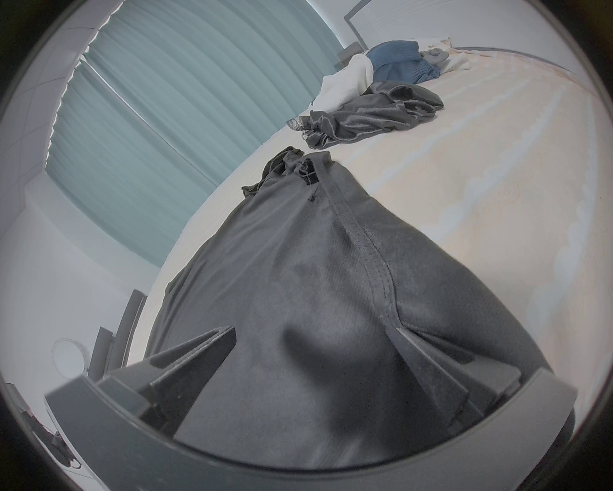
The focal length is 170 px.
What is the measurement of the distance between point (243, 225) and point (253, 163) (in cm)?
54.4

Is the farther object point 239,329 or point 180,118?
point 180,118

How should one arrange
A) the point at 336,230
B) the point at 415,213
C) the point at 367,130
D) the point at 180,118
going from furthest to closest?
the point at 180,118 > the point at 367,130 > the point at 336,230 > the point at 415,213

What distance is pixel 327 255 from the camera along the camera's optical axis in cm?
12.7

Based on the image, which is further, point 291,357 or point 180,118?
point 180,118

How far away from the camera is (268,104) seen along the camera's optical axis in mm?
1093

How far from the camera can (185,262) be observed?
43.8 cm

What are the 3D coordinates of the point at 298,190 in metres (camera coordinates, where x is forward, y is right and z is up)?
(0.218, -0.011, 0.074)

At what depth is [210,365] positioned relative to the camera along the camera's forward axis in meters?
0.062

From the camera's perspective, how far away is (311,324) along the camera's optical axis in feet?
0.330

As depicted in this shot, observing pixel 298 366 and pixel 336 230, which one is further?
pixel 336 230

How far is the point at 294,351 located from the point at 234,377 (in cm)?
6.7

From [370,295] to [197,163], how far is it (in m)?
1.774

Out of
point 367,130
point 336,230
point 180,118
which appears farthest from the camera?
point 180,118

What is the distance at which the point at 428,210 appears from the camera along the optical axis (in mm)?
96

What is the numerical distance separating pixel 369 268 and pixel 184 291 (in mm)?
347

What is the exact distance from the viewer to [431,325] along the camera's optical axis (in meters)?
0.058

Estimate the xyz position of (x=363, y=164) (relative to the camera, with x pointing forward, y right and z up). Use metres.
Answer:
(0.173, 0.065, 0.092)

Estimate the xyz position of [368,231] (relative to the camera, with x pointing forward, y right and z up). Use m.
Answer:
(0.108, 0.042, 0.010)

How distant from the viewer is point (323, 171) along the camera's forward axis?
16.5 cm

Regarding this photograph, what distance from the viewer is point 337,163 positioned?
0.184 metres

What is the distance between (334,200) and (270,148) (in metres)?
0.660

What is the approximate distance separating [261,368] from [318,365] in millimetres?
48
